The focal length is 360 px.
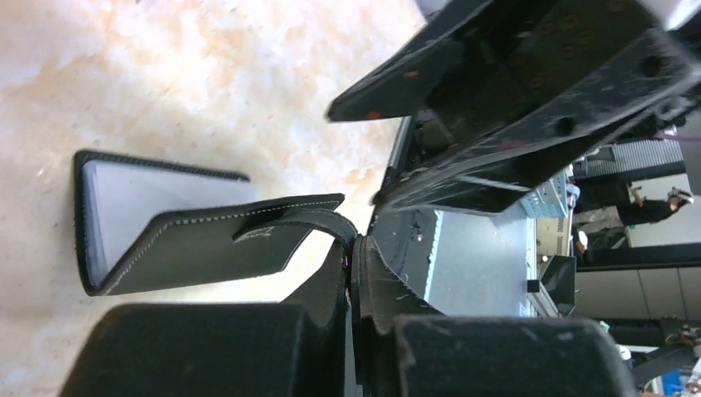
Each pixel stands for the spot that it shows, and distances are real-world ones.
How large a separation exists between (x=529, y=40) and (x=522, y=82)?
19mm

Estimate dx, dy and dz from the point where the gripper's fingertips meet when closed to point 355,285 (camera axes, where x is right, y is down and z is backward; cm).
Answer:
(0.0, 0.5, 5.1)

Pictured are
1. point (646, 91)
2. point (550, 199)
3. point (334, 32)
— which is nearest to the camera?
point (646, 91)

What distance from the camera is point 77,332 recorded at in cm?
17.1

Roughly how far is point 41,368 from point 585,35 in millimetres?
282

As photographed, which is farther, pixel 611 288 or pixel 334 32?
pixel 611 288

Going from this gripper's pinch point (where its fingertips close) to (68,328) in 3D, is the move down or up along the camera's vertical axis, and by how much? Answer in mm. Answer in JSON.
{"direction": "down", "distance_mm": 43}

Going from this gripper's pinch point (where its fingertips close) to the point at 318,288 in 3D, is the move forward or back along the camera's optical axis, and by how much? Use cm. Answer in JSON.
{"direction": "back", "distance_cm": 5.4}

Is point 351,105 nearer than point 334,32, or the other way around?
point 351,105

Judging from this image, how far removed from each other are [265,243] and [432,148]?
327 millimetres

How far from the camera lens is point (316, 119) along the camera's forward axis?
337 millimetres

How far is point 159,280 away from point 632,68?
21.4 cm

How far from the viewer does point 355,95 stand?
17.0cm

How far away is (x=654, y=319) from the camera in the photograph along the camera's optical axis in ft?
11.992

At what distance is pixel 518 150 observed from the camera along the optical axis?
0.147 m

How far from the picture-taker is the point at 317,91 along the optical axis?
0.347 metres

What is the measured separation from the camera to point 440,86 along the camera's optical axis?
0.654ft

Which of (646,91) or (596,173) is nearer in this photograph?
(646,91)

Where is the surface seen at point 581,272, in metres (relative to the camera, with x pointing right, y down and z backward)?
(2.557, 0.839, -4.019)

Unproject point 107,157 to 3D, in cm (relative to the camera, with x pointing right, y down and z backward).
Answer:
(-13.7, -2.2, -19.4)

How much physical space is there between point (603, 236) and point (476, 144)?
477.5 cm

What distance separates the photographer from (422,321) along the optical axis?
34mm

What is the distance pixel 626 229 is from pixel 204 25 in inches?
188.22

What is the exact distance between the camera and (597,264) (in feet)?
12.900

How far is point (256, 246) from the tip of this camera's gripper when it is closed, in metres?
0.057

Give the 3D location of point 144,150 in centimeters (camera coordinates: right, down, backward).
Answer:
(-12.6, -2.8, -21.0)

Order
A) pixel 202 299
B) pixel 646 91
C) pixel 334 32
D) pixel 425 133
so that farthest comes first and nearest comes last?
pixel 425 133
pixel 334 32
pixel 202 299
pixel 646 91
